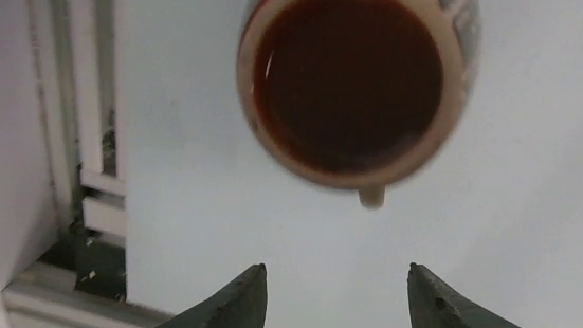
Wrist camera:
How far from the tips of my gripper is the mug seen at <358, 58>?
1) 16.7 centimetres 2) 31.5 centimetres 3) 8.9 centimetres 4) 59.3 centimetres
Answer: 3)
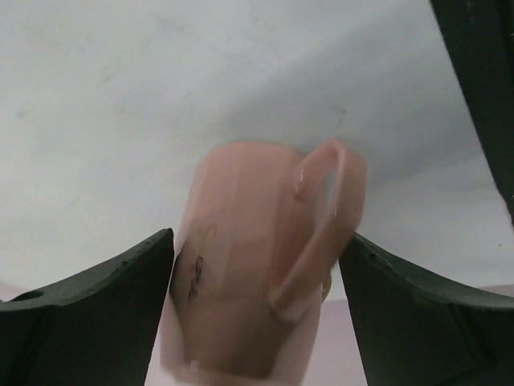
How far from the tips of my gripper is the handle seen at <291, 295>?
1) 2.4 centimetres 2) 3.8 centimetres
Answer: 2)
